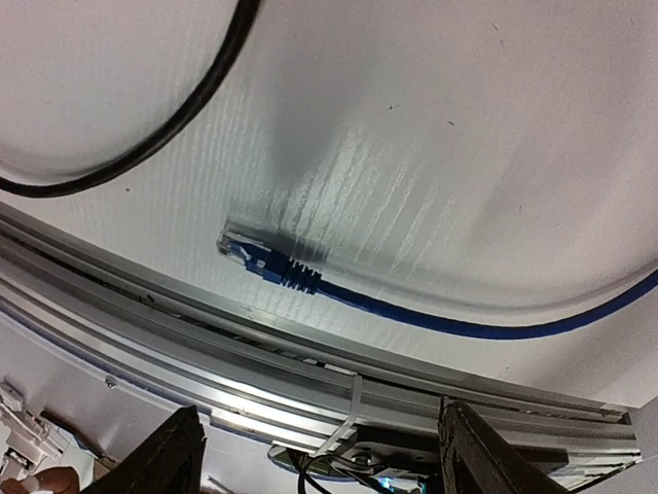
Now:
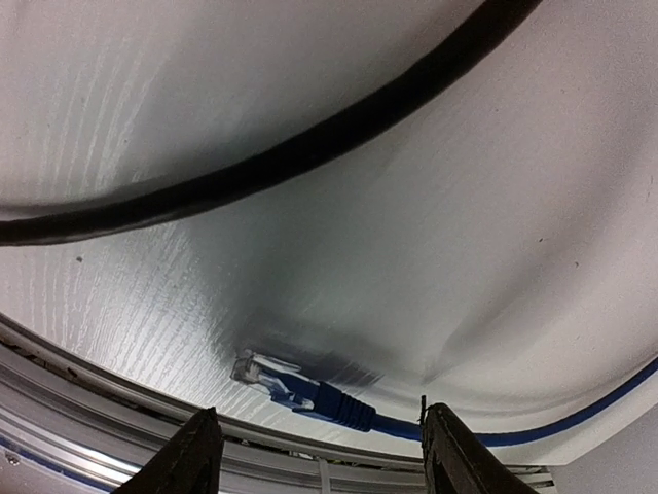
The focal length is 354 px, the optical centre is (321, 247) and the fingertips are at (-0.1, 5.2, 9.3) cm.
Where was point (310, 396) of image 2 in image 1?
[263, 258]
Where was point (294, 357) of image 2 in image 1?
[258, 236]
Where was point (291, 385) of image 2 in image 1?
[250, 251]
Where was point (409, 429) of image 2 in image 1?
[365, 301]
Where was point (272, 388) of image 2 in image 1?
[242, 257]
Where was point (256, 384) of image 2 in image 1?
[232, 255]
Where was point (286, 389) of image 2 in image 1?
[247, 255]
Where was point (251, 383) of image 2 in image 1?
[227, 254]
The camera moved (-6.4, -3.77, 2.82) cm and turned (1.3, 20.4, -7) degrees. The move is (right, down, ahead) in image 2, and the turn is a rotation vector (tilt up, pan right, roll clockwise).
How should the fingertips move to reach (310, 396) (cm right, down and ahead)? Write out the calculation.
Same point in image 1: (263, 258)
Lens distortion: small
With the camera's turn undone = (263, 258) rotated by (-1.3, -20.4, 7) degrees = (118, 252)
Shift in x = 118 − 310 = -192 px
Pixels from centre = 118 − 321 = -203 px
Depth = (focal length × move right − pixels from centre × move ahead) ÷ shift = (354 × (-6.4) − (-203) × 2.82) ÷ (-192) = (-2265.6 − (-572.46)) ÷ (-192) = -1693.14 ÷ (-192) = 8.8 cm
Right of the camera ≈ -0.3 cm
Down from the camera ≈ 3.9 cm
From the fingertips = (right, down, depth) − fingertips = (-0.3, 3.9, 8.8) − (-0.1, 5.2, 9.3) = (-0.2, -1.3, -0.5) cm
Between the fingers? maybe
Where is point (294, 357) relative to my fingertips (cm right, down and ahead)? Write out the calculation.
Same point in image 1: (258, 236)
Lens distortion: small
With the camera's turn undone = (258, 236) rotated by (-1.3, -20.4, 7) degrees = (115, 226)
Shift in x = 115 − 294 = -179 px
Pixels from centre = 115 − 321 = -206 px
Depth = (focal length × move right − pixels from centre × move ahead) ÷ shift = (354 × (-6.4) − (-206) × 2.82) ÷ (-179) = (-2265.6 − (-580.92)) ÷ (-179) = -1684.68 ÷ (-179) = 9.4 cm
Right of the camera = (x − centre x) × depth ÷ focal length = (294 − 321) × 9.4 ÷ 354 = -0.7 cm
Down from the camera = (y − centre y) × depth ÷ focal length = (357 − 247) × 9.4 ÷ 354 = 2.9 cm
From the fingertips = (right, down, depth) − fingertips = (-0.7, 2.9, 9.4) − (-0.1, 5.2, 9.3) = (-0.6, -2.3, 0.1) cm
Between the fingers? no
